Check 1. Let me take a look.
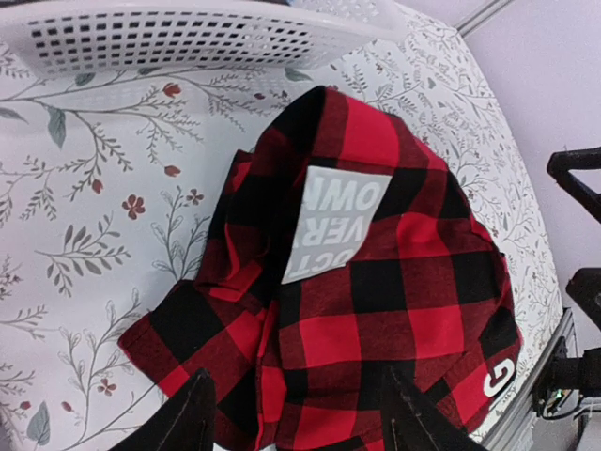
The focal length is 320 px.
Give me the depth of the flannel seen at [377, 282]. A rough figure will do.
Close to 211 millimetres.
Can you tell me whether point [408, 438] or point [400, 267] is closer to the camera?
It looks like point [408, 438] is nearer.
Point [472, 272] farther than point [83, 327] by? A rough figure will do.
Point [472, 272] is farther by 38 millimetres.
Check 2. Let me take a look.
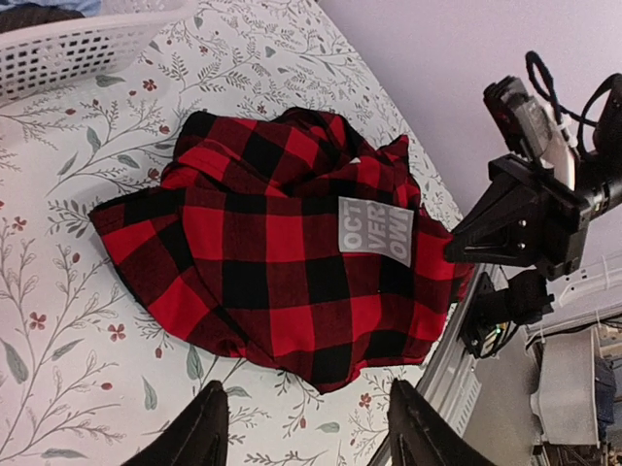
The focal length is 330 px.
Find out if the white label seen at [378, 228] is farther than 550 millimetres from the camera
no
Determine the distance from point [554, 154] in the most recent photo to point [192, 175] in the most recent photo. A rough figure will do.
263 millimetres or so.
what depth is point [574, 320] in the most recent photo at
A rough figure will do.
Point [574, 320] in the most recent photo sits about 619 millimetres away.
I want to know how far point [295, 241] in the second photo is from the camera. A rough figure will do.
Estimated at 276 millimetres.
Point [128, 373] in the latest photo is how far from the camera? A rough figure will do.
I'd estimate 204 millimetres.
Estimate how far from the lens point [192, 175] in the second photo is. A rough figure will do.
About 233 millimetres from the camera.
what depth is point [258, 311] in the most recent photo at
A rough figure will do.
Around 248 millimetres.
